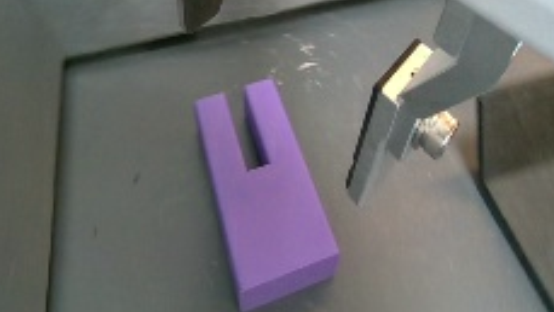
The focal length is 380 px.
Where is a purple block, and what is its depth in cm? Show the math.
Position in the image: (279, 235)
Endpoints: (217, 207), (310, 179)
Span in the image = sqrt((310 - 217)^2 + (207 - 179)^2) = 97 px
Actual span ≈ 5.2 cm
Distance = focal length * actual span / span in the image = 380 * 5.2 / 97 = 20.4 cm
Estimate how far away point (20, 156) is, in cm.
21.2
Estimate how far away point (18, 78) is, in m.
0.23
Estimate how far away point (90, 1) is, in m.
0.28
